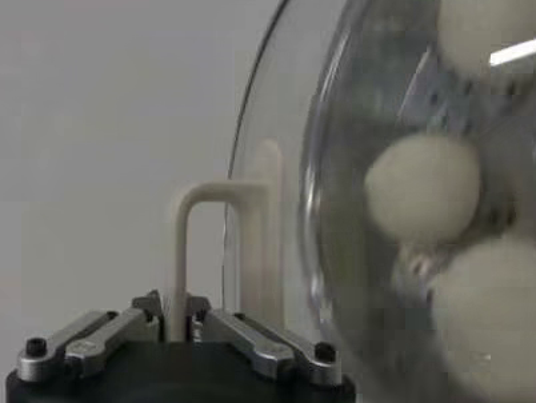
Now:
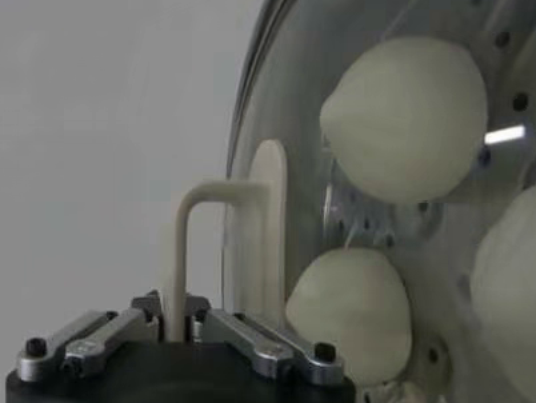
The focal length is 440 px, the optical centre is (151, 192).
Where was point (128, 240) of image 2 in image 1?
[196, 141]
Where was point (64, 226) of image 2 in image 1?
[140, 118]
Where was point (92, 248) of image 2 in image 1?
[163, 143]
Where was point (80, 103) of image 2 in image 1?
[171, 9]
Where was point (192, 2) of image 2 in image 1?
out of view
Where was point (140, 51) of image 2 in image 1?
out of view
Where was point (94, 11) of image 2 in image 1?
out of view
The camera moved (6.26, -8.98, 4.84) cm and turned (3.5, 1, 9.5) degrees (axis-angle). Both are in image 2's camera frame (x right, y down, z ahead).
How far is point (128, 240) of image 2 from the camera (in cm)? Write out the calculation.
In image 1: (196, 141)
Lens distortion: small
With the camera's turn undone = (196, 141) rotated by (-3.5, -1, -9.5) degrees = (181, 162)
Shift in y = 162 - 240 = -78 px
Pixels from centre = 162 - 192 = -30 px
Depth = (focal length * move down - pixels from centre * move ahead) / shift = (440 * (-8.98) - (-30) * 4.84) / (-78) = (-3951.2 - (-145.2)) / (-78) = -3806 / (-78) = 48.8 cm
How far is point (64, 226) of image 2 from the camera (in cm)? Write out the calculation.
In image 1: (140, 118)
Lens distortion: small
With the camera's turn undone = (140, 118) rotated by (-3.5, -1, -9.5) degrees = (123, 149)
Shift in y = 149 - 226 = -77 px
Pixels from centre = 149 - 192 = -43 px
Depth = (focal length * move down - pixels from centre * move ahead) / shift = (440 * (-8.98) - (-43) * 4.84) / (-77) = (-3951.2 - (-208.12)) / (-77) = -3743.08 / (-77) = 48.6 cm
